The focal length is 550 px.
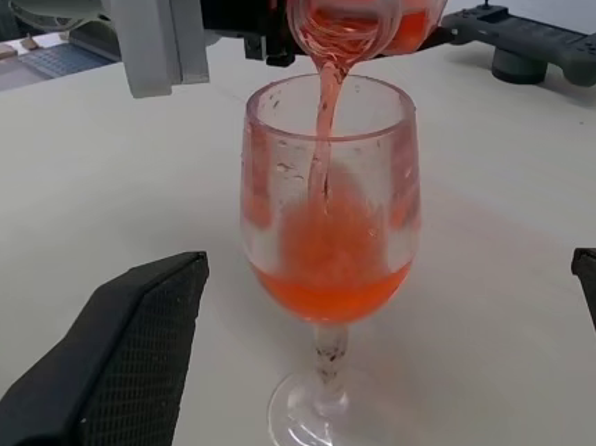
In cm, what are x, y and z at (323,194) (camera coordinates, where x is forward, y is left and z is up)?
(17.3, -0.8, 0.9)

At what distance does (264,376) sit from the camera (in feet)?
1.00

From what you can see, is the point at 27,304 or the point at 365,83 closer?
the point at 365,83

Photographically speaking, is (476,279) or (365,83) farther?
(476,279)

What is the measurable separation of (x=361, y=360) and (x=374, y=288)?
0.420 ft

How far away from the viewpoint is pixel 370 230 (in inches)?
7.17

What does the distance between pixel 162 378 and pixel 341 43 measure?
0.453 ft

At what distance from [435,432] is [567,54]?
44.8cm

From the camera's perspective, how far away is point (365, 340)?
12.68 inches

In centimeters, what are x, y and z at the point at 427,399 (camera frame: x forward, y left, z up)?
(28.7, -6.9, -9.4)

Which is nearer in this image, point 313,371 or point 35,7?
point 35,7

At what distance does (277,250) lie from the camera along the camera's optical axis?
19.0cm

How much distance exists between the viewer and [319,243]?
18.3cm

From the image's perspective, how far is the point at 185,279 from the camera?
92 mm

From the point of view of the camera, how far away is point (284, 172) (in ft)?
0.56

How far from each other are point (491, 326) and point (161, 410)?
0.28 m

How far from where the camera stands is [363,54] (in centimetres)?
18.6

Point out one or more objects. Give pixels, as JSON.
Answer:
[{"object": "wine glass", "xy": [331, 204]}]
